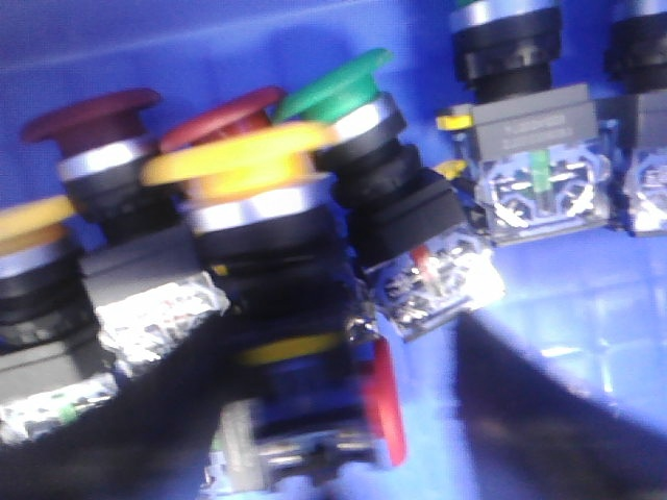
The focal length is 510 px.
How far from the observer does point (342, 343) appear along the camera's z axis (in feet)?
0.39

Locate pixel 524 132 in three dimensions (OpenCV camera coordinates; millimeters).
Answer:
(46, -23, 126)

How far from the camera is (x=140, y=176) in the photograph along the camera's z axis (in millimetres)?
127

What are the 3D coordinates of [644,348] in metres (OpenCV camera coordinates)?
(0.097, 0.037, 0.162)

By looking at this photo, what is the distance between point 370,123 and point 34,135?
80 mm

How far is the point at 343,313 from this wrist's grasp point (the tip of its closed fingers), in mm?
14

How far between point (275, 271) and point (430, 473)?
10.6 centimetres

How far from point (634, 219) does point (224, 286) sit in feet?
0.33

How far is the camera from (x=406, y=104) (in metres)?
0.15

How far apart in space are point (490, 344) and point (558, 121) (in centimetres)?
6.1

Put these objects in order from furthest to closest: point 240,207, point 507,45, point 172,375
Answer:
point 507,45 > point 240,207 > point 172,375

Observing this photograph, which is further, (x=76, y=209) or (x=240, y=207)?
(x=76, y=209)

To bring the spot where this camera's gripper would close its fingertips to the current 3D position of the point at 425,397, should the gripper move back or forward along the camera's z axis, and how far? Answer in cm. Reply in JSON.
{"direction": "forward", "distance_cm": 5.5}

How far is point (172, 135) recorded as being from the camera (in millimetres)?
125

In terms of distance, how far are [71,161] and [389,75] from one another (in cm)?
9.0

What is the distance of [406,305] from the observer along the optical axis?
0.13 meters

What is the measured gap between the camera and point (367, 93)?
4.83 inches

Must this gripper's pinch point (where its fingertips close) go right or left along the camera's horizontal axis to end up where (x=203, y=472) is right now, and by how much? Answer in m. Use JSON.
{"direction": "left", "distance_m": 0.022}

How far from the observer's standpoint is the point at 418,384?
6.72 inches

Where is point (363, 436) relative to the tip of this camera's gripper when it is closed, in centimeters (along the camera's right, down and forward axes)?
(0.7, 1.6, 0.5)

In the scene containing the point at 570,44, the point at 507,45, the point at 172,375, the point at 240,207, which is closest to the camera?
the point at 172,375

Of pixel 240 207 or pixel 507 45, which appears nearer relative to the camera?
pixel 240 207

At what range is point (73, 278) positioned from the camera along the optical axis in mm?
136

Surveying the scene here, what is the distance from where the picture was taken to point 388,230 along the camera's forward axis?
5.09 inches

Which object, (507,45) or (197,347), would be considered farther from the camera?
(507,45)

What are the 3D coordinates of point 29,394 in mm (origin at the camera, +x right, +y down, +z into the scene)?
(-79, 43, 135)

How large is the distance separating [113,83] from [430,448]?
0.15 metres
